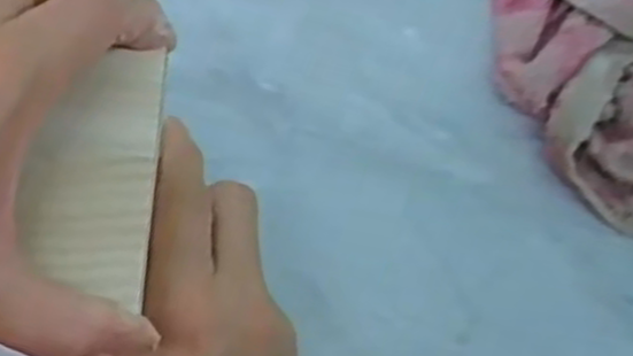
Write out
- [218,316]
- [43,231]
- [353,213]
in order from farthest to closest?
[353,213] → [218,316] → [43,231]

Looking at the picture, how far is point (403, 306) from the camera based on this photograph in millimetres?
401

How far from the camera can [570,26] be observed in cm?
43.0

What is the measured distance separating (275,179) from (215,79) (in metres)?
0.054

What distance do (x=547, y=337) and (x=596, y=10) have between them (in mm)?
144

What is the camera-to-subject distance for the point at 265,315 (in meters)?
0.319

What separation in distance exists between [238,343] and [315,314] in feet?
0.298

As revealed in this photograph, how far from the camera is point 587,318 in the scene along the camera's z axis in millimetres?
412

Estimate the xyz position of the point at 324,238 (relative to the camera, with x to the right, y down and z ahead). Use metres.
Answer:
(0.003, 0.027, 0.406)

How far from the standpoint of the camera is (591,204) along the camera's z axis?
421mm

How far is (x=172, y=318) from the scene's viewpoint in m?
0.294

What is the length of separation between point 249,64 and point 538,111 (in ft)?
0.421

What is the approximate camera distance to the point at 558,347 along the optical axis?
41.0 cm

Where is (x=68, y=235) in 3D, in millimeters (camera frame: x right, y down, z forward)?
(-76, 18, 271)

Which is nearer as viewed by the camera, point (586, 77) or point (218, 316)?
point (218, 316)

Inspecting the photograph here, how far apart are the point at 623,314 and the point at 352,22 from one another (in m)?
0.175

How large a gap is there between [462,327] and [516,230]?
4.9cm

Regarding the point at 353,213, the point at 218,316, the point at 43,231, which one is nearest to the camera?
the point at 43,231

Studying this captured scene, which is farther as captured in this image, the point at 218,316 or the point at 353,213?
the point at 353,213

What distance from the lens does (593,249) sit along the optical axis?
42.3 centimetres

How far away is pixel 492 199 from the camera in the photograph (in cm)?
41.9

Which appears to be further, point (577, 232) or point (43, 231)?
point (577, 232)

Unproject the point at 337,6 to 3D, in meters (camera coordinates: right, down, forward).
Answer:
(0.008, -0.079, 0.437)
